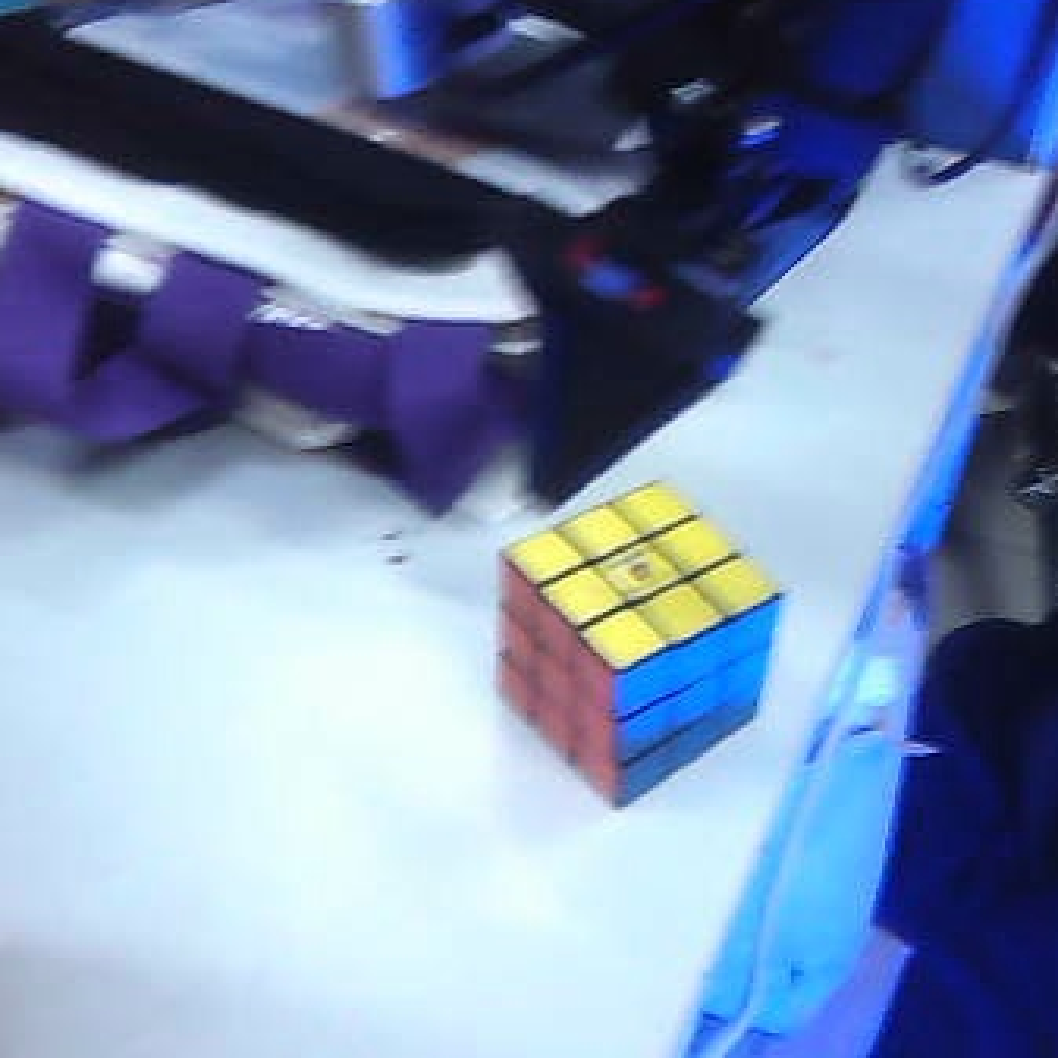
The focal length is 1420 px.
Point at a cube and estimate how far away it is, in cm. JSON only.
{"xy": [642, 620], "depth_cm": 38.0}
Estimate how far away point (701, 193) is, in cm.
30.2
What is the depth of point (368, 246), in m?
0.543
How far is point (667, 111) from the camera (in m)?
0.316
